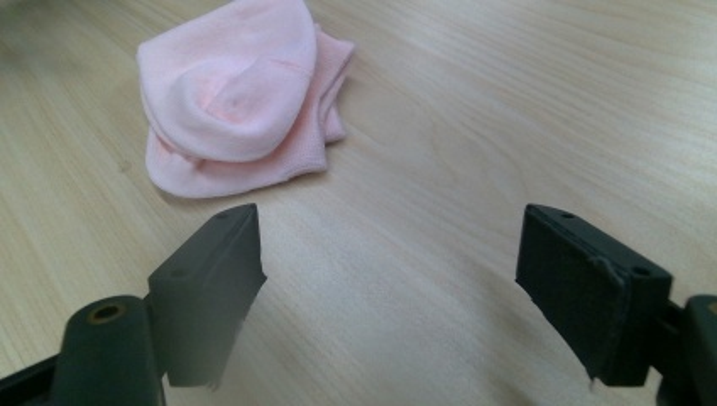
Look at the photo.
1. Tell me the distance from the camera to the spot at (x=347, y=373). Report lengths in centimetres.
Measured from the camera, the spot at (x=347, y=373) is 11 cm away.
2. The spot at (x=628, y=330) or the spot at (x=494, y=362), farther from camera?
Of the spot at (x=628, y=330) and the spot at (x=494, y=362), the one with the larger depth is the spot at (x=494, y=362).
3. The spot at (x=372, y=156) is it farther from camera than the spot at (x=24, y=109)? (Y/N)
N
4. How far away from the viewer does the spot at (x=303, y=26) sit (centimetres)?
The depth of the spot at (x=303, y=26) is 16 cm.
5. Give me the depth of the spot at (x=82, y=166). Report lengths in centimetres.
The range from the camera to the spot at (x=82, y=166) is 16 cm.
